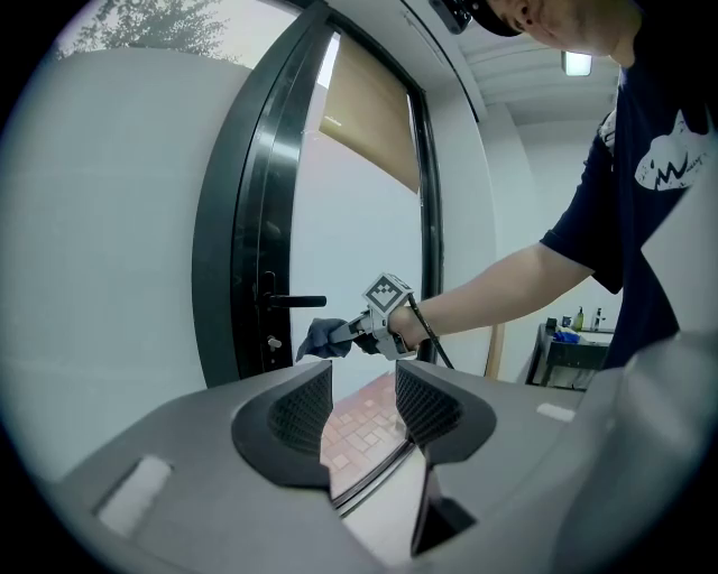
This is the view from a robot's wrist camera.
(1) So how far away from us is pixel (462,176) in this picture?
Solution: Approx. 761mm
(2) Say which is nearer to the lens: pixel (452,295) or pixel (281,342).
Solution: Pixel (452,295)
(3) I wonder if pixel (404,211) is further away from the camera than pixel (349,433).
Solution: No
